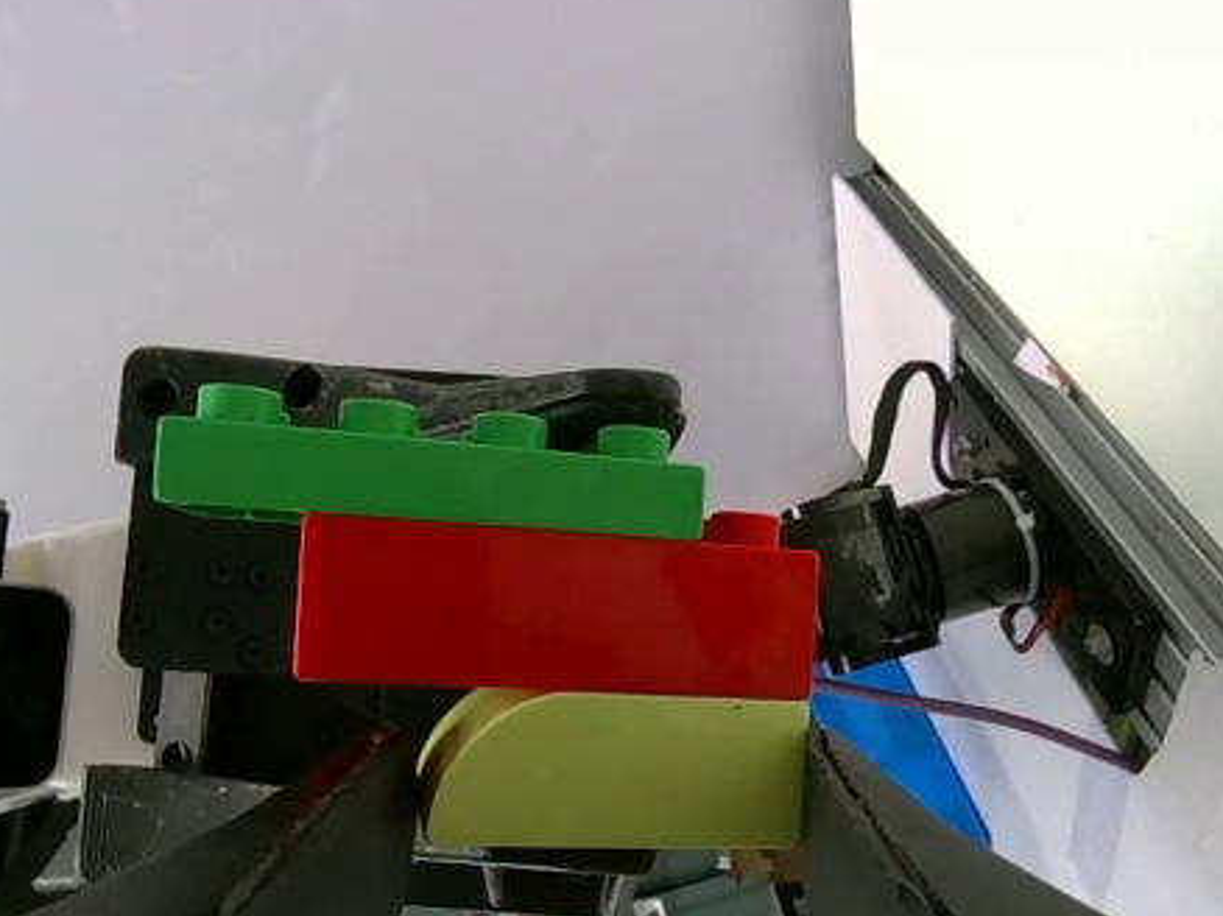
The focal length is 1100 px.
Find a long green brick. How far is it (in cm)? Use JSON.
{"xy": [230, 459], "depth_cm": 12.2}
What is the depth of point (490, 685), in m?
0.13
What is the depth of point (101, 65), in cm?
58.1
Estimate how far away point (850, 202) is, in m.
0.69
